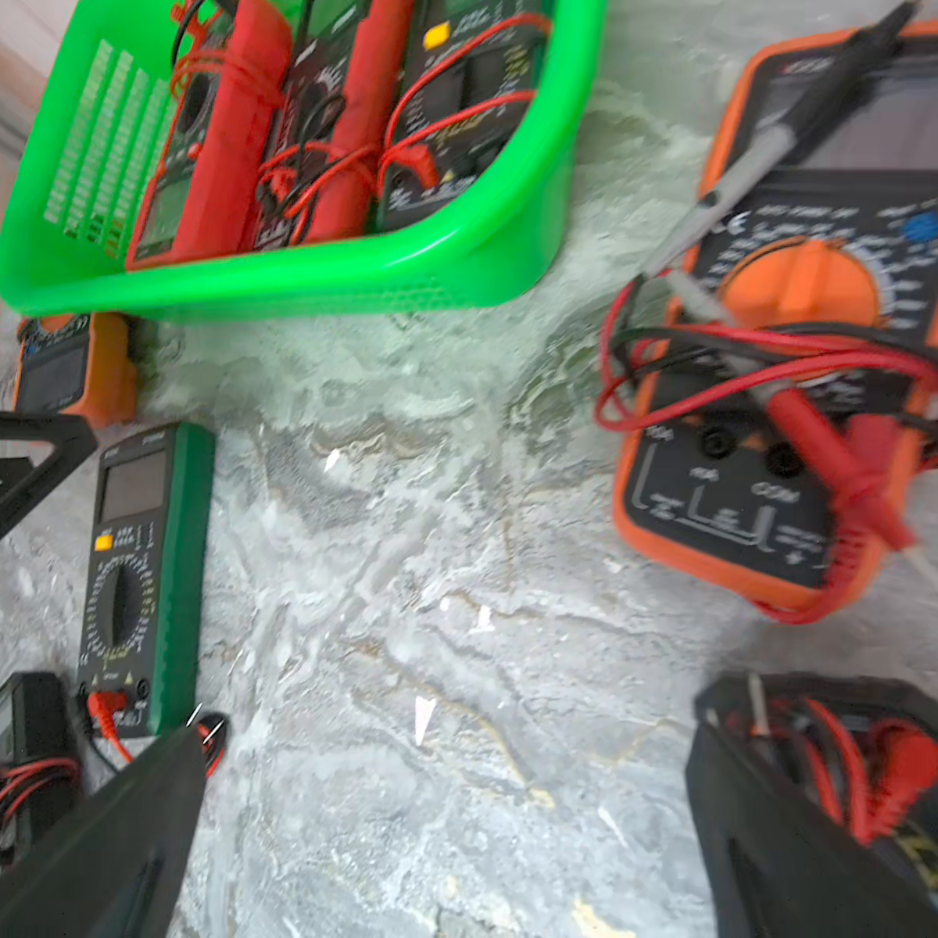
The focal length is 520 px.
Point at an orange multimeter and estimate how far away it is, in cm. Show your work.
Pixel: (76, 373)
Edges: (18, 371), (136, 371)
Apparent size = 136 - 18 = 118 px
Physical size ≈ 8.5 cm
Depth = focal length * physical size / apparent size = 520 * 8.5 / 118 = 37.5 cm
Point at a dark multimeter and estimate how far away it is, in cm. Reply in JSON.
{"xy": [144, 591], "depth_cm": 30.5}
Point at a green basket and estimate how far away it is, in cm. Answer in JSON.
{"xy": [97, 83], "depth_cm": 36.0}
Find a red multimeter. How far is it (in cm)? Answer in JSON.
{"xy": [195, 216], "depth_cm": 30.0}
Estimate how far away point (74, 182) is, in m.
0.355
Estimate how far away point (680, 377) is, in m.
0.169
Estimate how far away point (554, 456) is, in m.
0.235
